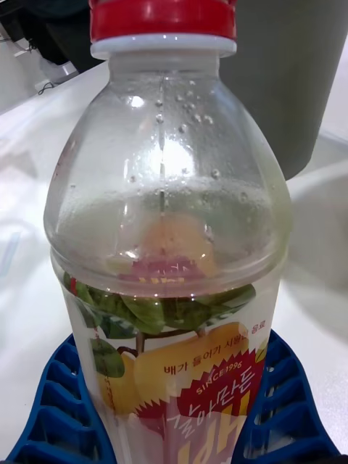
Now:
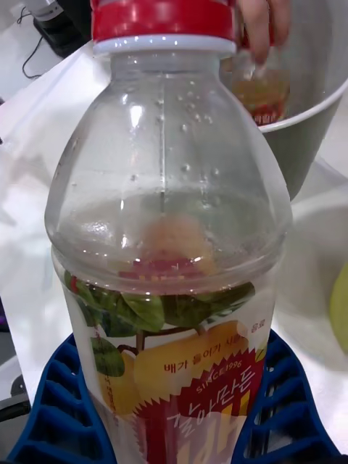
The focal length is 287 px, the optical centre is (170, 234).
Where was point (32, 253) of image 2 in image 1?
out of view
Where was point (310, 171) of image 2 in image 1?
[317, 146]
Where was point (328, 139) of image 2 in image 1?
[333, 119]
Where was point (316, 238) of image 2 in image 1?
[333, 205]
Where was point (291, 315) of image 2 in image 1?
[312, 289]
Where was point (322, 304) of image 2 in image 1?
out of view
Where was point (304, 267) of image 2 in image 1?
[323, 235]
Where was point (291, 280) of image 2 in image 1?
[307, 250]
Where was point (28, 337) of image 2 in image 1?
out of view
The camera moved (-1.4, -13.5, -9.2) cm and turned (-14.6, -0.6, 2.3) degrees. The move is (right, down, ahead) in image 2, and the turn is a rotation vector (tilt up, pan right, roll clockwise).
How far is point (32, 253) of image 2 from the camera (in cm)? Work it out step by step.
In image 1: out of view, so can't triangulate
Estimated depth ~ 54.3 cm
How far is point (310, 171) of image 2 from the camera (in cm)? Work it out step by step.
In image 1: (317, 146)
Lens distortion: small
With the camera's turn undone = (317, 146) rotated by (14.6, 0.6, -2.3) degrees = (334, 49)
Disparity in y = 49 - 171 = -122 px
Pixels from centre = 49 - 234 = -185 px
Depth = (focal length * move down - pixels from centre * move ahead) / disparity = (287 * (-13.5) - (-185) * (-9.2)) / (-122) = (-3874.5 - 1702) / (-122) = -5576.5 / (-122) = 45.7 cm
